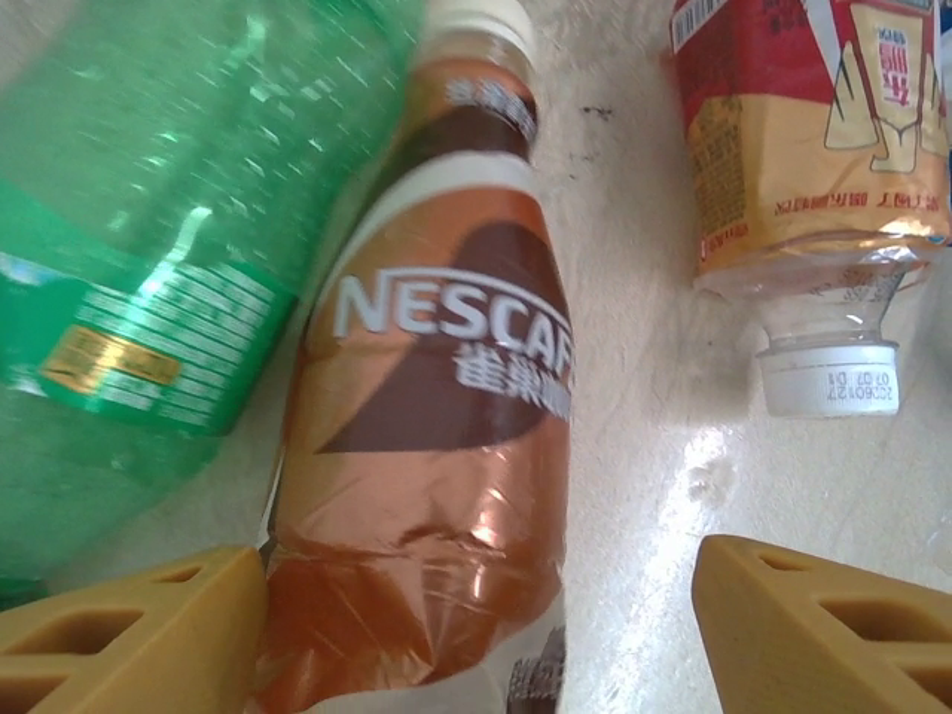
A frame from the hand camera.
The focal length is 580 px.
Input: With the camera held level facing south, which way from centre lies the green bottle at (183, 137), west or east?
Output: east
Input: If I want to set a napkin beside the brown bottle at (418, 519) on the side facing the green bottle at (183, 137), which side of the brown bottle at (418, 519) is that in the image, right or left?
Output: left
